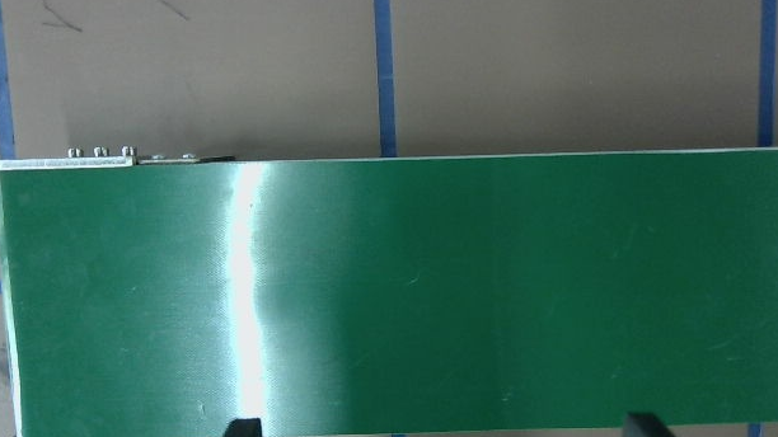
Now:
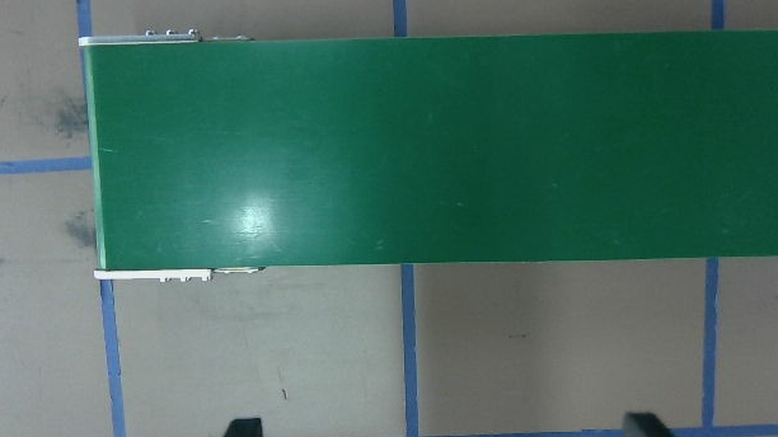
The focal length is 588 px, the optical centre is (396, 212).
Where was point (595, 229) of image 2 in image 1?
[628, 394]
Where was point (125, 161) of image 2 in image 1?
[44, 313]
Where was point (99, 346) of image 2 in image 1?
out of view
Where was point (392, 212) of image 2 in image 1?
[376, 375]
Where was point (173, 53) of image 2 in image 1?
[100, 182]
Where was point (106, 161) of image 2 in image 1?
[22, 317]
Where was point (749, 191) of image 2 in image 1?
out of view
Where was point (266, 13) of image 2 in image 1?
[224, 108]
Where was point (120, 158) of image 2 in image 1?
[38, 308]
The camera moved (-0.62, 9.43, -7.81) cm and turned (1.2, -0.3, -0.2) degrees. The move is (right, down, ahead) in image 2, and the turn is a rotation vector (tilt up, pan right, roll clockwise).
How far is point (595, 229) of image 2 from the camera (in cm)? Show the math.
Match in image 1: (628, 394)
Lens distortion: small
Without the rotation = (628, 394) rotated by (-1.2, 0.3, 0.2) degrees = (632, 409)
Shift in y = 409 - 229 = 180 px
Pixels from centre = 409 - 212 = 197 px
Depth = (focal length · move down - pixels from centre · move ahead) / shift = (588 · 9.43 - 197 · (-7.81)) / 180 = (5544.84 - (-1538.57)) / 180 = 7083.41 / 180 = 39.4 cm
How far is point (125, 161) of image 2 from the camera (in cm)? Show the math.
Match in image 1: (44, 313)
Lens distortion: small
Without the rotation = (44, 313) rotated by (-1.2, 0.3, 0.2) degrees = (46, 324)
Shift in y = 324 - 161 = 163 px
Pixels from centre = 324 - 212 = 112 px
Depth = (focal length · move down - pixels from centre · move ahead) / shift = (588 · 9.43 - 112 · (-7.81)) / 163 = (5544.84 - (-874.72)) / 163 = 6419.56 / 163 = 39.4 cm
